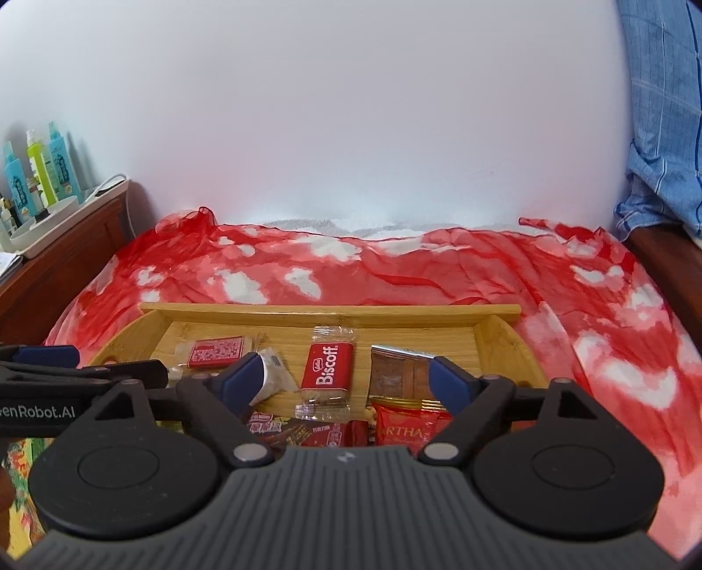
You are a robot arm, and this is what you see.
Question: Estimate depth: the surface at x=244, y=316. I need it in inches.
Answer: 11.3

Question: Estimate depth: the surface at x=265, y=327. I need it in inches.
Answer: 11.3

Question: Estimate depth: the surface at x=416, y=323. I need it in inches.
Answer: 10.5

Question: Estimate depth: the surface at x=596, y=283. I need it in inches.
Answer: 12.6

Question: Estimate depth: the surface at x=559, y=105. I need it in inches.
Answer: 14.5

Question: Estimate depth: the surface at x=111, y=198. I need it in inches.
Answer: 19.8

